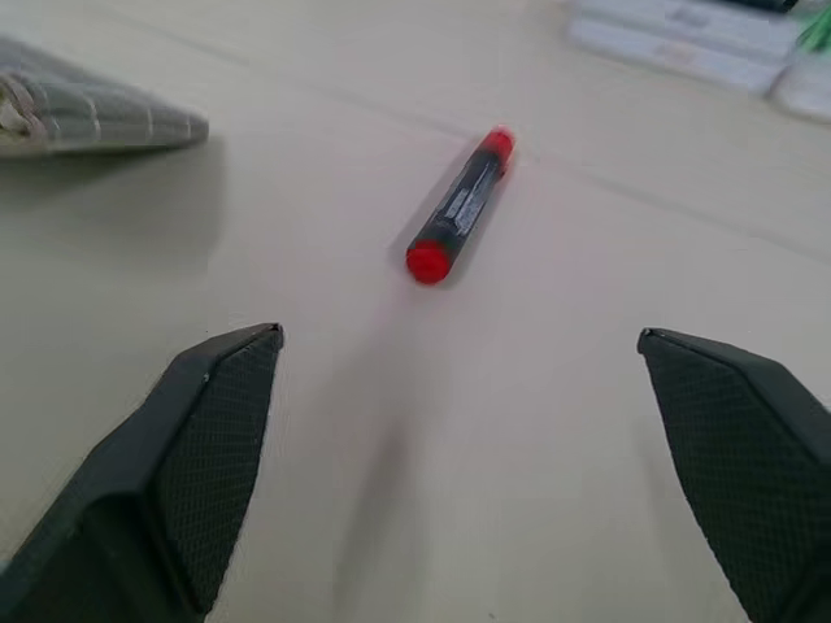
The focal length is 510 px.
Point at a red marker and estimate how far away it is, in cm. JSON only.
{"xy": [439, 240], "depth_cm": 20.4}
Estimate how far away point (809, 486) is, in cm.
6.0
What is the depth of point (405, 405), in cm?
15.8
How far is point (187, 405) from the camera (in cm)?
6.5
